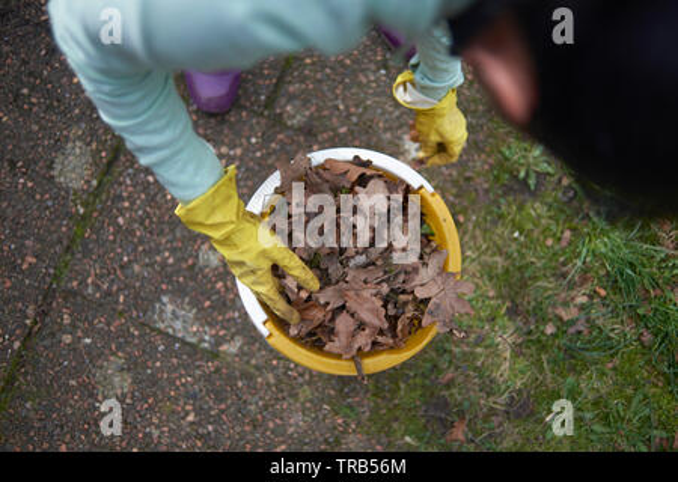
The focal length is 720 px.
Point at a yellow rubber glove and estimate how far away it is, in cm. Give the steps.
Pixel: (246, 244)
Opposite edges: (202, 195), (299, 320)
Apparent span = √((299 - 202)² + (320 - 195)²) = 158 px
Real span ≈ 20.2 cm
Distance from the camera = focal length · real span / apparent span = 720 · 20.2 / 158 = 92.1 cm
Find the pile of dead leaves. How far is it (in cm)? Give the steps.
Pixel: (366, 274)
Opposite edges: (299, 157), (404, 342)
Apparent span = √((404 - 299)² + (342 - 157)²) = 213 px
Real span ≈ 28.9 cm
Distance from the camera = focal length · real span / apparent span = 720 · 28.9 / 213 = 97.7 cm
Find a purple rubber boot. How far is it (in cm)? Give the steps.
Pixel: (213, 89)
Opposite edges: (186, 83), (237, 92)
Apparent span = √((237 - 186)² + (92 - 83)²) = 52 px
Real span ≈ 8.2 cm
Distance from the camera = focal length · real span / apparent span = 720 · 8.2 / 52 = 113.5 cm
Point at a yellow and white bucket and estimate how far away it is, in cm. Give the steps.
Pixel: (369, 359)
Opposite edges: (303, 365), (412, 169)
Apparent span = √((412 - 303)² + (365 - 169)²) = 224 px
Real span ≈ 30.4 cm
Distance from the camera = focal length · real span / apparent span = 720 · 30.4 / 224 = 97.7 cm
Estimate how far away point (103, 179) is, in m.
1.193
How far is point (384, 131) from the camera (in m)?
1.209
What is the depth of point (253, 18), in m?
0.563
